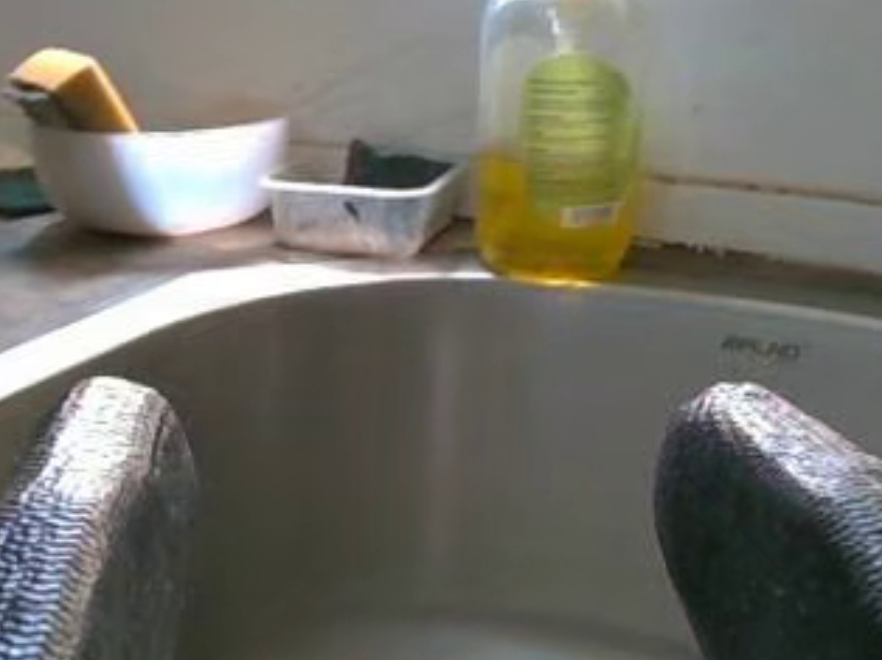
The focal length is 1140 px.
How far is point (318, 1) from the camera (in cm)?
56.6
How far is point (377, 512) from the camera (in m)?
0.497
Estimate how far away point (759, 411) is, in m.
0.092
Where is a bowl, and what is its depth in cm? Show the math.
Position in the image: (195, 181)
Endpoints: (41, 182), (269, 174)
Apparent size = sqrt((269 - 41)^2 + (182 - 174)^2) = 228 px
Physical size ≈ 10.9 cm
Distance = focal length * physical size / apparent size = 1140 * 10.9 / 228 = 54.5 cm
